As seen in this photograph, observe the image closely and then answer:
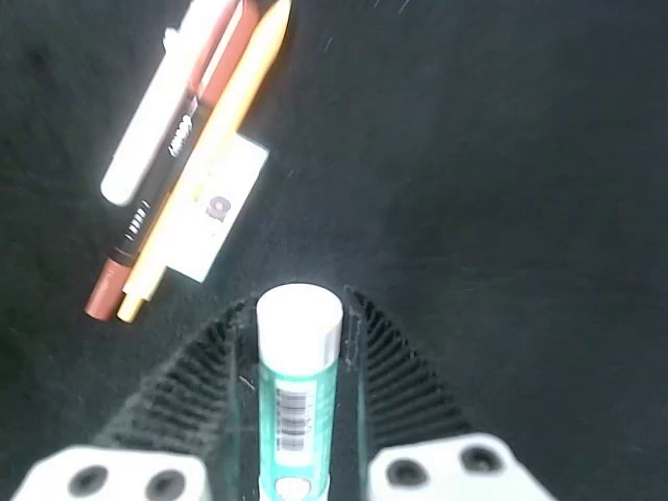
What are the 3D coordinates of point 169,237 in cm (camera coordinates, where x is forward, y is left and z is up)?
(20.4, 6.8, 0.2)

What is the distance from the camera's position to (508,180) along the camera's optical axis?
222 mm

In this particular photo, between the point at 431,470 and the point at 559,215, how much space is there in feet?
0.612

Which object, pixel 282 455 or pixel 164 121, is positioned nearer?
pixel 282 455

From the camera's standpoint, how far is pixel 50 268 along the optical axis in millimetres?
205

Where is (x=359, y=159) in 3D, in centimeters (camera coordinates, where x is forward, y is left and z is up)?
(21.4, -1.4, 3.8)

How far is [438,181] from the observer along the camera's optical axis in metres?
0.218

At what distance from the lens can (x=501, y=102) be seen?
216 millimetres

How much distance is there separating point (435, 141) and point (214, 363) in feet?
0.509

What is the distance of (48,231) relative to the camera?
0.203 metres

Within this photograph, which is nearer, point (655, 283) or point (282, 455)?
point (282, 455)

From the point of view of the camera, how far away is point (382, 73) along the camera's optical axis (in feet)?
0.688

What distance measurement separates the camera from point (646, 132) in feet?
0.739

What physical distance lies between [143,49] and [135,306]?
10.9cm

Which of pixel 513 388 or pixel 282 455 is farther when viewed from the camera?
pixel 513 388

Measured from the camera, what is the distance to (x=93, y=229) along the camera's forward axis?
0.205 m

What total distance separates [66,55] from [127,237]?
3.08 inches

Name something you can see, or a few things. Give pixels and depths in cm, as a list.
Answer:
- glue stick (297,386): 12.2 cm
